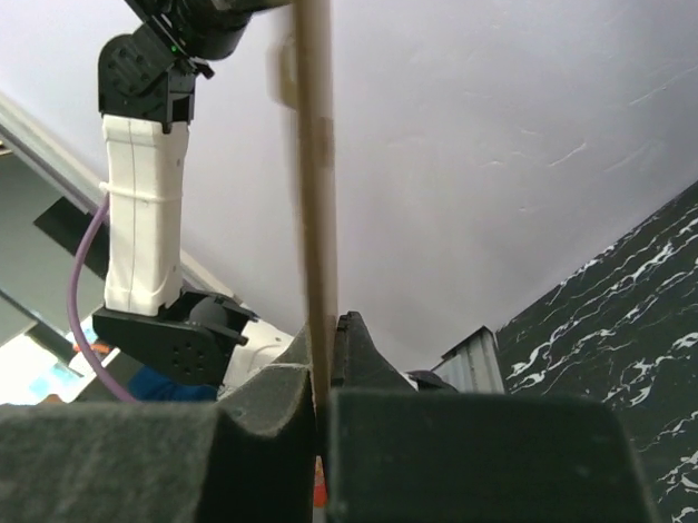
Measured in 3D, the distance from point column 470, row 51 to point column 338, row 232 is 32 cm.
The distance from the camera to point column 686, row 324 is 49 cm.
Measured from the camera, point column 338, row 232 is 77 cm away.
Between point column 355, row 274 and point column 637, row 386, the greater distance from the camera belongs to point column 355, row 274.
Looking through the camera, point column 587, row 351 is about 58 cm away.
Taking depth into account, point column 338, row 215 and point column 686, row 324 are 47 cm apart.
The real-world distance between point column 637, row 386 and point column 355, row 274 is approximately 43 cm.
